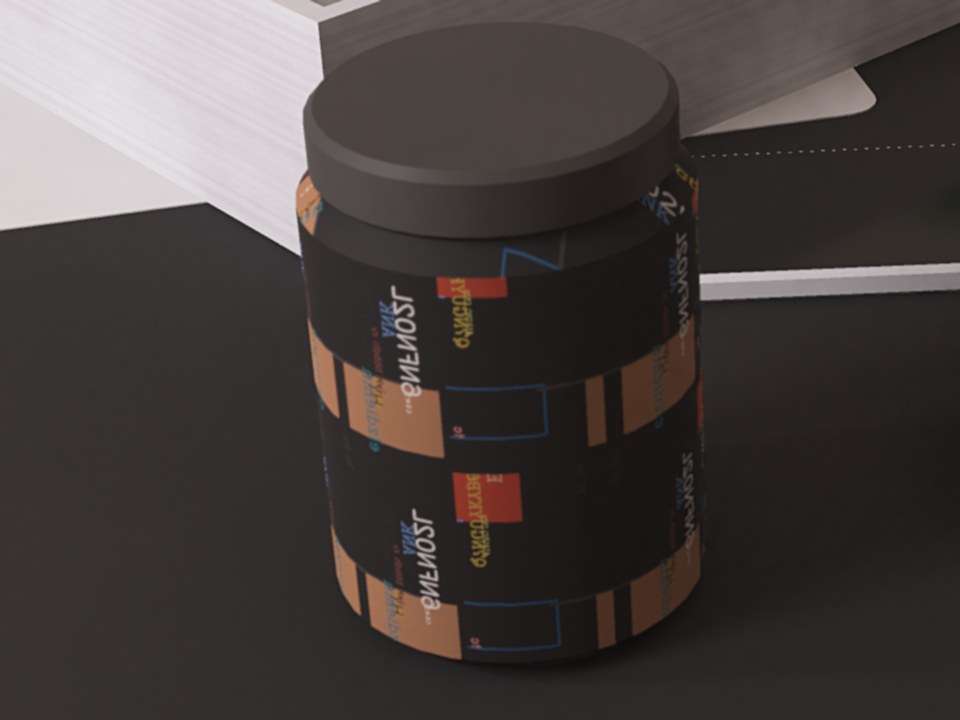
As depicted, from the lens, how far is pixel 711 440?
1.973ft

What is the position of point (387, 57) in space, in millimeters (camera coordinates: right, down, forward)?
(-19, -62, 519)

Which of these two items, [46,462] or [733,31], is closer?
[46,462]

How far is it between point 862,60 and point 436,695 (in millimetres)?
331

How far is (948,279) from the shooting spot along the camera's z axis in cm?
65.2

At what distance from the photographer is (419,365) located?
489 millimetres

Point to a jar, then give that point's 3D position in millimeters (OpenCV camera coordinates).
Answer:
(506,339), at (5, -4, 483)

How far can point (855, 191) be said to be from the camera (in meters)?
0.691

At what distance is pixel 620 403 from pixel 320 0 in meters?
0.383

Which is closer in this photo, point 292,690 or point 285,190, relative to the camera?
point 292,690

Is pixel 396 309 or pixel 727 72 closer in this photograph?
pixel 396 309

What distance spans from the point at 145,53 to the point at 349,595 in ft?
0.789

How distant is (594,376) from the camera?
1.612 ft

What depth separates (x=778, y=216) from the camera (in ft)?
2.234

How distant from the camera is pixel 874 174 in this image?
69.9 centimetres

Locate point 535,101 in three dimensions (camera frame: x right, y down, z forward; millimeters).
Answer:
(11, -51, 495)

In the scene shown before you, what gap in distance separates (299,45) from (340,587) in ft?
0.538

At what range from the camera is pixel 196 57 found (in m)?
0.702
